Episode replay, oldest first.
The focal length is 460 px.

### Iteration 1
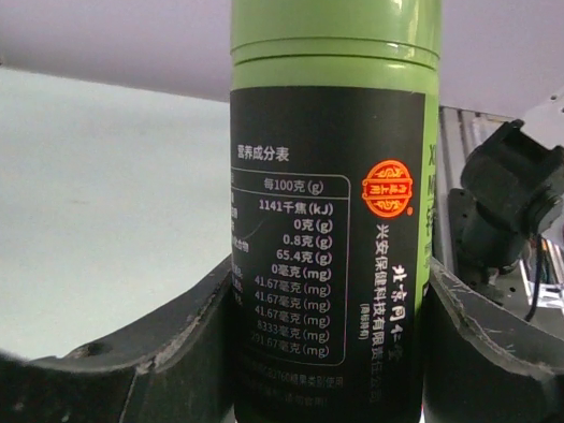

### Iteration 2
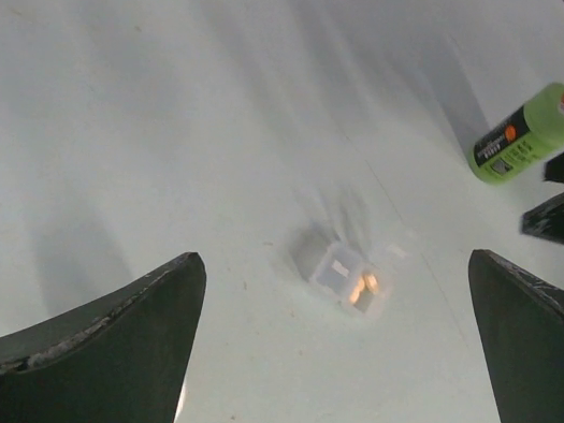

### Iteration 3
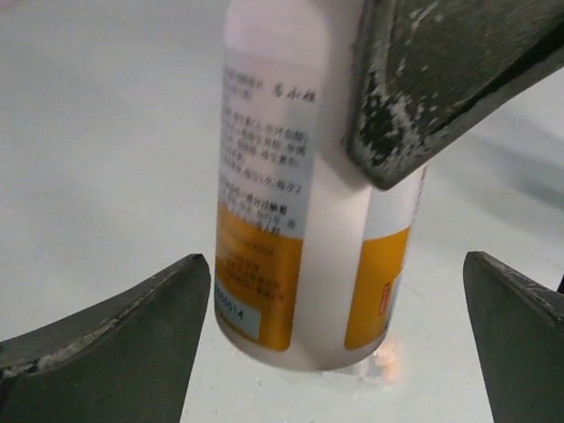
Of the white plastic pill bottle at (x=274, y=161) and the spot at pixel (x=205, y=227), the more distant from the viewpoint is the spot at pixel (x=205, y=227).
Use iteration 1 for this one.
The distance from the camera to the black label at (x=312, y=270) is 96 millimeters.
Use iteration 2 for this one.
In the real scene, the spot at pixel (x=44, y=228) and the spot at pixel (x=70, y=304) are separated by 54 millimeters, point to point.
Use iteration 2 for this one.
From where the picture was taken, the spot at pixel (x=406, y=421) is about 334 millimeters away.
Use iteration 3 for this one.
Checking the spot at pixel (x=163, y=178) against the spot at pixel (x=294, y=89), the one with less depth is the spot at pixel (x=294, y=89).
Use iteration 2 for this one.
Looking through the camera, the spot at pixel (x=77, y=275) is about 316 millimeters away.
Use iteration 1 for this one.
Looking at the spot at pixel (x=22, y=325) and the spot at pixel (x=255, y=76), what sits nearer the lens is the spot at pixel (x=255, y=76).
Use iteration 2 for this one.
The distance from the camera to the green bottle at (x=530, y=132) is 369 millimeters.
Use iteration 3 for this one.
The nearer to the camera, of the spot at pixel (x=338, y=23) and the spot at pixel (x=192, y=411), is the spot at pixel (x=338, y=23).
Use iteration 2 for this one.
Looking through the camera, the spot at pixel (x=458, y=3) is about 536 millimeters away.
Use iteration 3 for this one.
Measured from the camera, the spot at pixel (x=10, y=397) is 65 millimeters away.
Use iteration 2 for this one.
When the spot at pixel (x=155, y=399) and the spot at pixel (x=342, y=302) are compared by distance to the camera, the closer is the spot at pixel (x=155, y=399).
